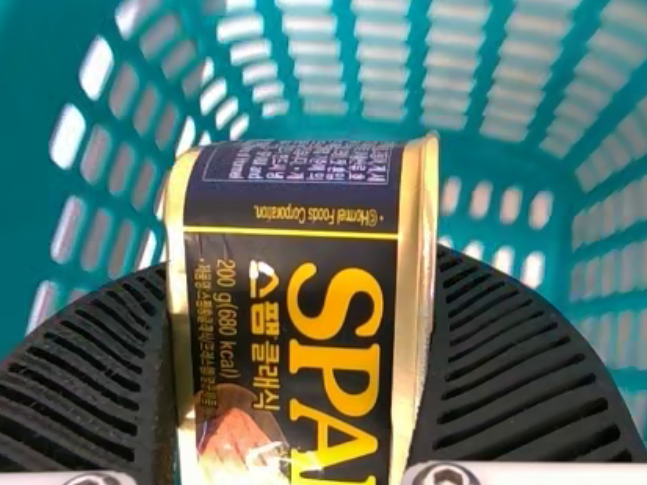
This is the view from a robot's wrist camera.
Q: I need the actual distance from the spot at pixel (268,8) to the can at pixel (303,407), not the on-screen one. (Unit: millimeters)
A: Around 213 mm, point to point.
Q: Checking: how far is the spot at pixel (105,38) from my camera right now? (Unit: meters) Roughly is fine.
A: I'd estimate 0.25 m.
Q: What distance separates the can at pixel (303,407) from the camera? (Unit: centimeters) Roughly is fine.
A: Roughly 11 cm from the viewpoint.
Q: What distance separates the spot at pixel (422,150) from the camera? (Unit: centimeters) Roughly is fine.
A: I'd estimate 11 cm.
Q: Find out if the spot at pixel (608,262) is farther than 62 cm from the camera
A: No.
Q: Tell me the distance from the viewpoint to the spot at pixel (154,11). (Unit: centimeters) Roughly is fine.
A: Roughly 26 cm.
